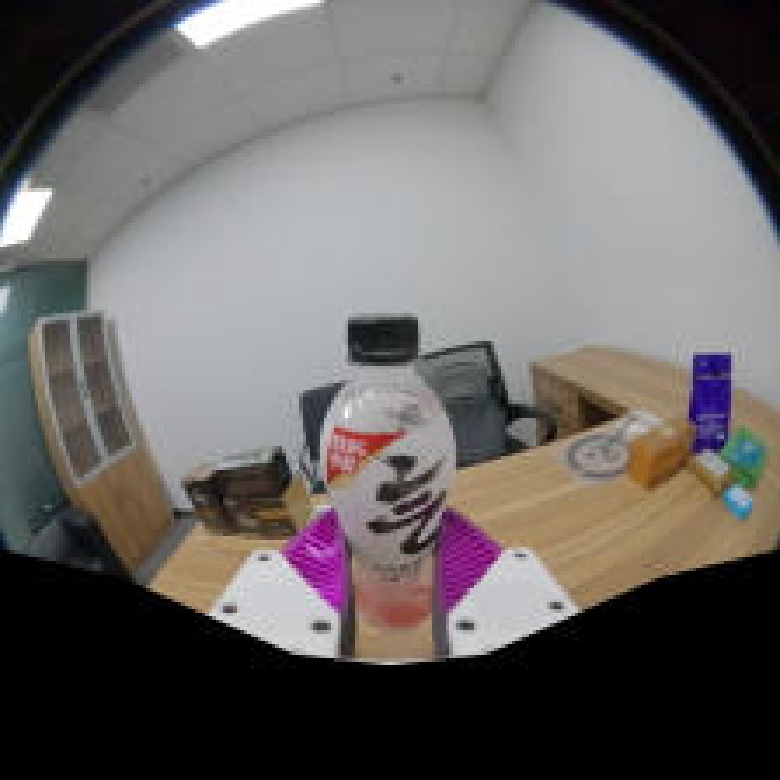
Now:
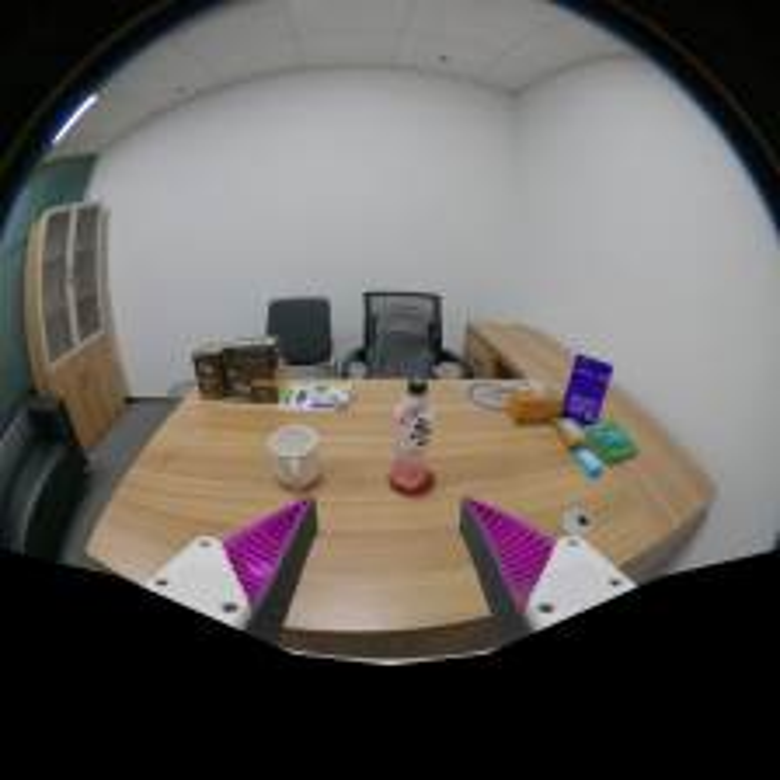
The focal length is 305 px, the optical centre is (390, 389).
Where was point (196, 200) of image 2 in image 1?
[198, 297]
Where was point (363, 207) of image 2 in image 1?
[377, 265]
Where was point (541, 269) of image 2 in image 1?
[589, 276]
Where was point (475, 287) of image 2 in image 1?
[525, 321]
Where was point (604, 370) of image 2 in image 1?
[724, 365]
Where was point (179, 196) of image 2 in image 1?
[179, 296]
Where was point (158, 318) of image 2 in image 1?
[189, 429]
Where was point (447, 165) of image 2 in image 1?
[450, 193]
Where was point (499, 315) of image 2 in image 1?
[560, 345]
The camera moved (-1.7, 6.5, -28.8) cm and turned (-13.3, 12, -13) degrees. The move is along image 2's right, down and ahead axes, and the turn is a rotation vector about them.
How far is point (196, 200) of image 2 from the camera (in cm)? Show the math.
In image 1: (198, 297)
Lens distortion: too large to triangulate
Depth ≈ 143.0 cm
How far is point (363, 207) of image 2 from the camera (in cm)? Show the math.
In image 1: (377, 265)
Lens distortion: too large to triangulate
Depth ≈ 164.9 cm
